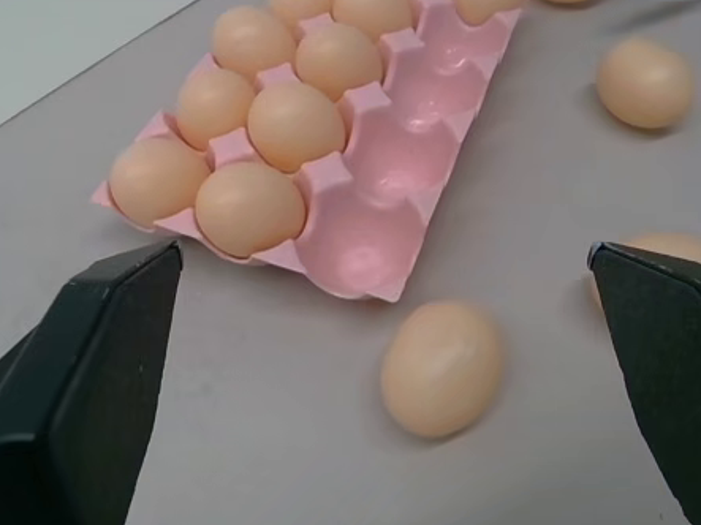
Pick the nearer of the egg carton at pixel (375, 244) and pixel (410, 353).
pixel (410, 353)
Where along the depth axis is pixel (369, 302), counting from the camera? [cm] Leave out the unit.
24.4
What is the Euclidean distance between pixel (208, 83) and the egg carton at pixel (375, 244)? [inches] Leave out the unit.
4.0
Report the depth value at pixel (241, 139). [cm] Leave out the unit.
25.8
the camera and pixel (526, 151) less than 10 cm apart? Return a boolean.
False
